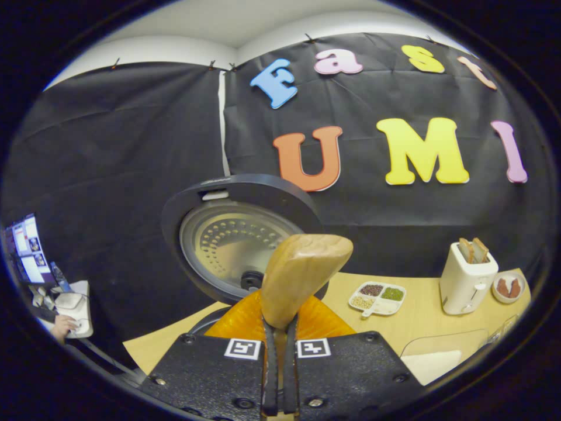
1. What's the distance from my viewpoint to pixel [251, 330] in meters?
0.083 m.
2. Pixel [123, 175] vs pixel [413, 118], which is nearer the lens?
Pixel [413, 118].
3. Please tell me the depth of pixel [362, 230] as seen from the camera. I need it in meters.
0.670 m.
